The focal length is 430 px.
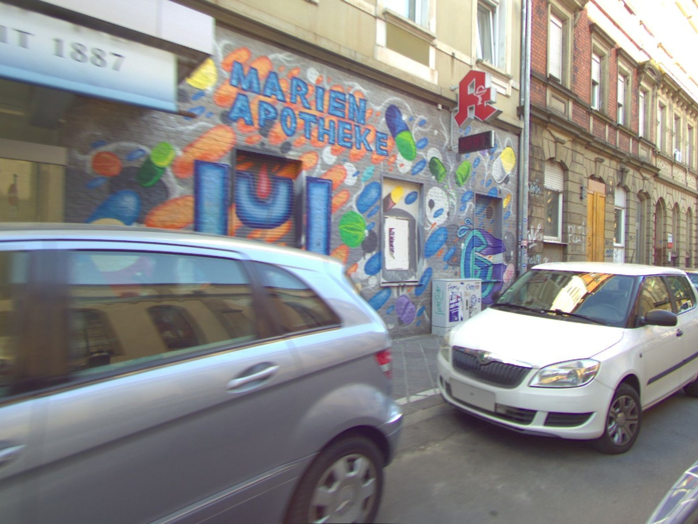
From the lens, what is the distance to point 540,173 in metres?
10.3

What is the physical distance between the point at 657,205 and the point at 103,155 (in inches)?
718

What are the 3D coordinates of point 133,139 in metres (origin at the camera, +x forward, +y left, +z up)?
(4.73, 2.36, 1.28)

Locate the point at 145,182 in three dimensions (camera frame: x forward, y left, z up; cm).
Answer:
(480, 225, 85)

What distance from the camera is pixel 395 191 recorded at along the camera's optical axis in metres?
7.47

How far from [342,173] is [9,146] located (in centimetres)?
399

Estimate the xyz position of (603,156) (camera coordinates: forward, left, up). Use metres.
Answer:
(12.73, -7.54, 3.00)

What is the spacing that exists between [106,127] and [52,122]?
1.82ft

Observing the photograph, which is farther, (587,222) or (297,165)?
(587,222)

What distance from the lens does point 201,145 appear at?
521 centimetres

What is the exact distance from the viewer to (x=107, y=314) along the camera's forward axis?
283cm

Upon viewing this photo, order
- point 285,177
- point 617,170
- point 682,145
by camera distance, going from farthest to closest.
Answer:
point 682,145 > point 617,170 > point 285,177

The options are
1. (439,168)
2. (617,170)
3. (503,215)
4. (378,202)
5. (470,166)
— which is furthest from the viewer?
(617,170)

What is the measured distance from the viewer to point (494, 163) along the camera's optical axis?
9169mm

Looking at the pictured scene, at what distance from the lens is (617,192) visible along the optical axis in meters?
13.7

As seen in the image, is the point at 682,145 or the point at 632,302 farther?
the point at 682,145

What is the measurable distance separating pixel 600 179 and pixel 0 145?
13.8 m

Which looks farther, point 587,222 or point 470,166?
point 587,222

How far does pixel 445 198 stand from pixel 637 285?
4.44 meters

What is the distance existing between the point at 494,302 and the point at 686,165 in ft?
62.8

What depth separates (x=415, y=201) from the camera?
7.81m

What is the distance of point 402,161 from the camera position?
7.43m

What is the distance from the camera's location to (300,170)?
620 cm
